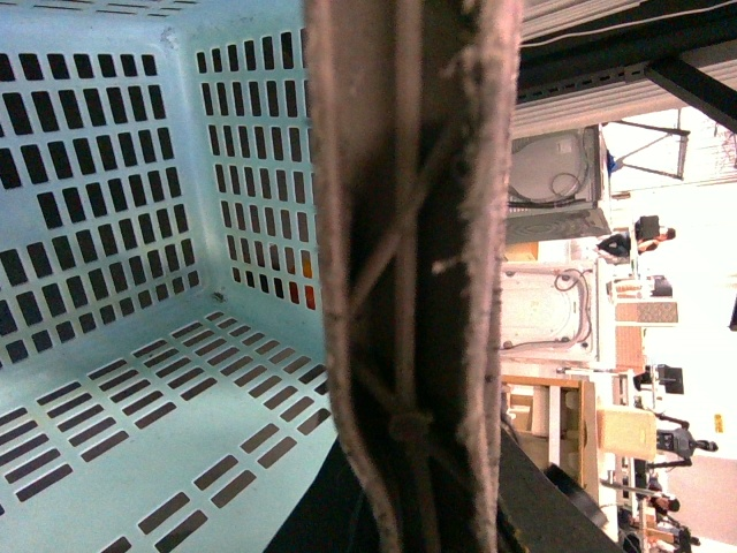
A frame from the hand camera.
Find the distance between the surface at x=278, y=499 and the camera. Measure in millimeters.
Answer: Around 65 mm.
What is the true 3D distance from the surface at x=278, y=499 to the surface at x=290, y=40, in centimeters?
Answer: Around 25.9 cm.
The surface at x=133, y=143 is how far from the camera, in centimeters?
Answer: Around 29.4 cm.
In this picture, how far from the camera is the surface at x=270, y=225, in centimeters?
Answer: Around 32.6 cm.
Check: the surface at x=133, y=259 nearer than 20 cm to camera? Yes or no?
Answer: No.
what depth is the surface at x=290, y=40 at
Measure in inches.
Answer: Around 10.2 in.
